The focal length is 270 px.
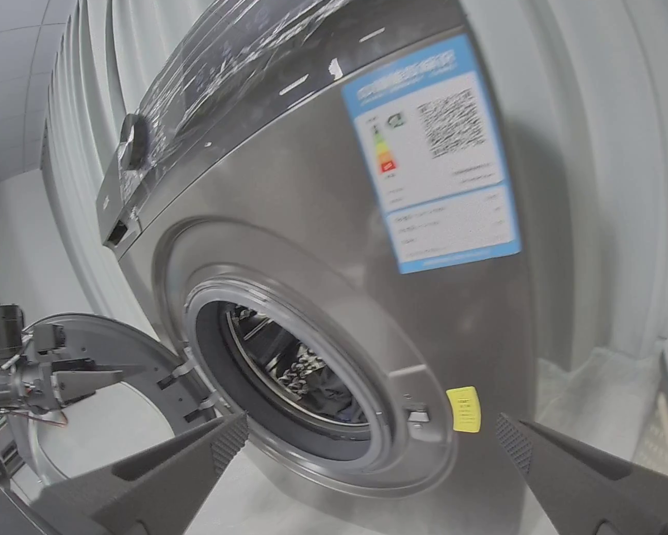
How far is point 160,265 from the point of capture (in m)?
0.336

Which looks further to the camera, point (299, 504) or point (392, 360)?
point (299, 504)

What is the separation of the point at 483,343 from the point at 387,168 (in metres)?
0.120

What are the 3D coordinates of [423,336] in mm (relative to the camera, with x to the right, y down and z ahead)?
(60, 47, 170)

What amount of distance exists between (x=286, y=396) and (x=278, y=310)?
32.5 cm

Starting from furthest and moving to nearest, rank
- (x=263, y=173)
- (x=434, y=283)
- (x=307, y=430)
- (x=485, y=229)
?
(x=307, y=430) → (x=263, y=173) → (x=434, y=283) → (x=485, y=229)

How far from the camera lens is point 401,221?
0.145 meters

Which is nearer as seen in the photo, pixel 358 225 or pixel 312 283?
pixel 358 225

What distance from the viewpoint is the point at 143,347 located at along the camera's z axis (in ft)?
1.258

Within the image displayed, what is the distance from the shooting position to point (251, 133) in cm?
16.8

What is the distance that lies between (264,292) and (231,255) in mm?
47

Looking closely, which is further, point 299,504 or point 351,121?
point 299,504

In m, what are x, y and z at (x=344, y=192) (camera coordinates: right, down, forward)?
(0.006, -0.044, 0.155)

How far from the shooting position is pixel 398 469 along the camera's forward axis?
27.2 cm

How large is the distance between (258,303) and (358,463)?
0.846 feet

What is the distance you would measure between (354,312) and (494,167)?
0.135 m

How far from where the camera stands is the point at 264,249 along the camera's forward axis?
217 millimetres

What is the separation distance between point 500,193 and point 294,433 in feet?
1.560

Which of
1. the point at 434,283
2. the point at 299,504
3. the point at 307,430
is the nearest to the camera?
the point at 434,283

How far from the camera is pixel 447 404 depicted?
0.597 ft

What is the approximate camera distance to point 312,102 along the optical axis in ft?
0.460

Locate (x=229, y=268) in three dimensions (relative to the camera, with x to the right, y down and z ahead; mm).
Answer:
(-104, 1, 260)

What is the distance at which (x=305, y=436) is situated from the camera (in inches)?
16.35
